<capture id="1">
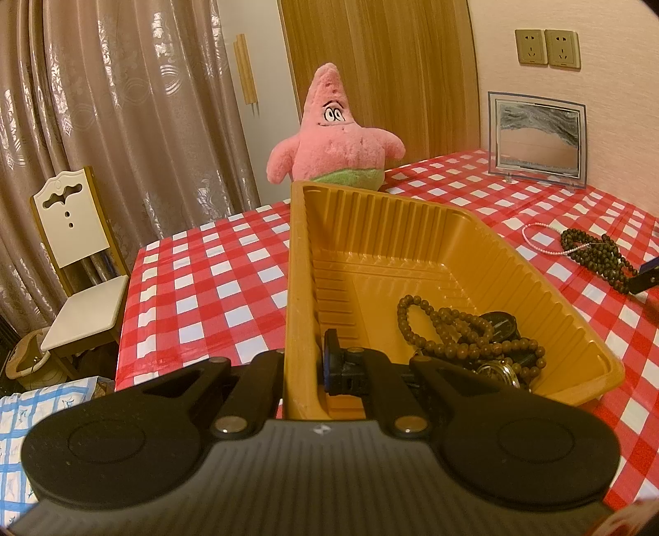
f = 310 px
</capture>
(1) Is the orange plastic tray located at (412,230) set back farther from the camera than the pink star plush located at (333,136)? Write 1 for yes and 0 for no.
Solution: 0
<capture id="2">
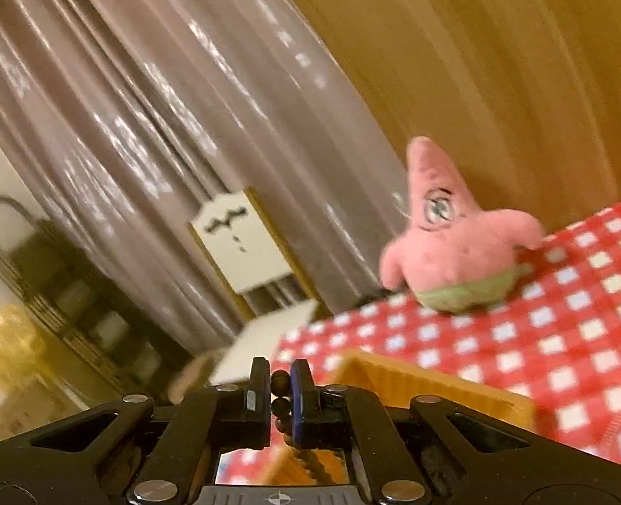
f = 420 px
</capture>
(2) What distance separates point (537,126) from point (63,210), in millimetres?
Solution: 2210 mm
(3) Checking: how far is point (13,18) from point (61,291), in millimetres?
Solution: 1468 mm
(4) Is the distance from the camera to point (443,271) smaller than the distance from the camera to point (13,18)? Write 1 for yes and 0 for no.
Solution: 1
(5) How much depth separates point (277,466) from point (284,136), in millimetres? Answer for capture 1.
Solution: 616 mm
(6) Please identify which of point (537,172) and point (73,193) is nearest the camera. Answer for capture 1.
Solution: Point (537,172)
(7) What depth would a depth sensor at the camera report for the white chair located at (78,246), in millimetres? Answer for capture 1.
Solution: 1052 mm
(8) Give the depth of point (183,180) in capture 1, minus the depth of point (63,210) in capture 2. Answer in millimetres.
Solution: -736 mm
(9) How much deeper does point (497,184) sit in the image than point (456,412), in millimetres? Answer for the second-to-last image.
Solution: 448 mm
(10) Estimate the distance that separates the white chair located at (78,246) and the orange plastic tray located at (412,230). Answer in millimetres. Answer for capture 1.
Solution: 1391 mm
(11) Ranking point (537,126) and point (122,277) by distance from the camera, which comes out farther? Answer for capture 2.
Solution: Point (122,277)
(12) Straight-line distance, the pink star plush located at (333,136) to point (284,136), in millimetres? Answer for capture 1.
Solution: 255 mm
